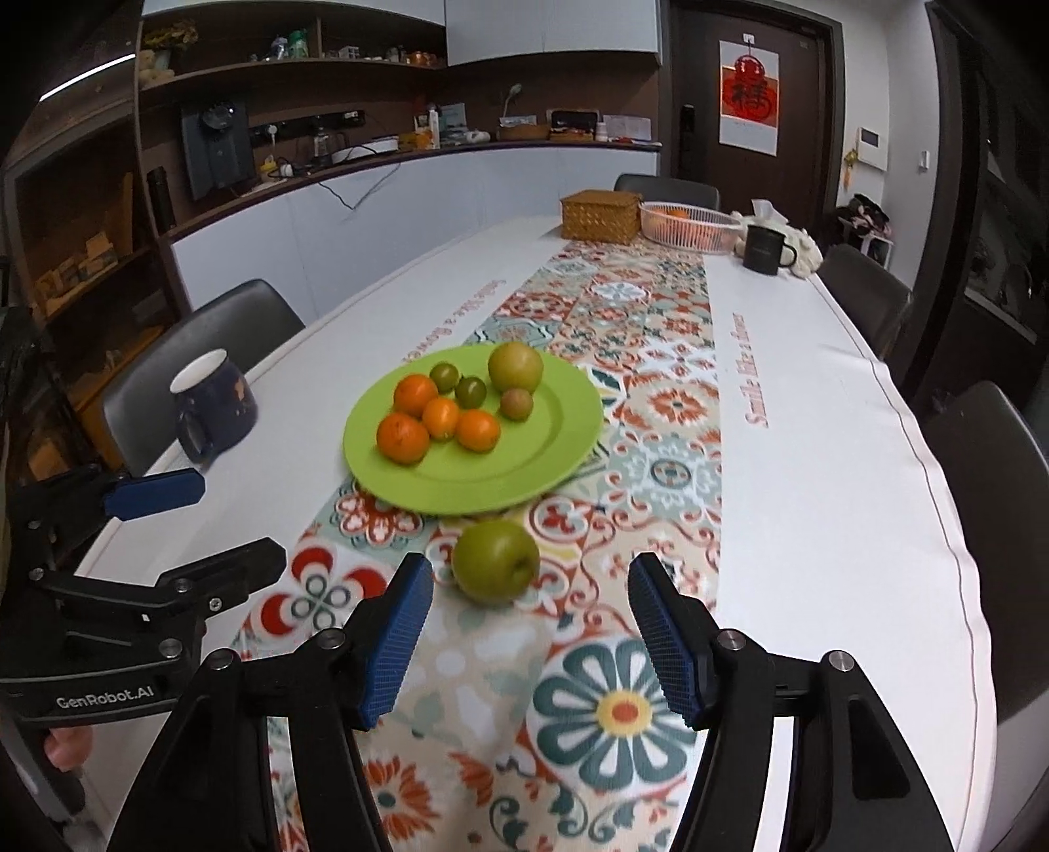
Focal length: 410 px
- To increase the gap between the green apple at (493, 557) and the dark blue mug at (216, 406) by moving only the green apple, do I sweep it left or right in the image?
a) right b) left
- a
- If the two objects were slid sideways until they lined up along the camera's line of sight, which would block the other from view, the dark blue mug or the green apple?
a) the green apple b) the dark blue mug
- a
- Shove the green apple away from the dark blue mug: does it go left or right in this picture?
a) right b) left
- a
- Which direction should the green apple be pushed, toward the camera or away from the camera, so it ends up the same distance from the lens as the dark blue mug?
a) away from the camera b) toward the camera
- a
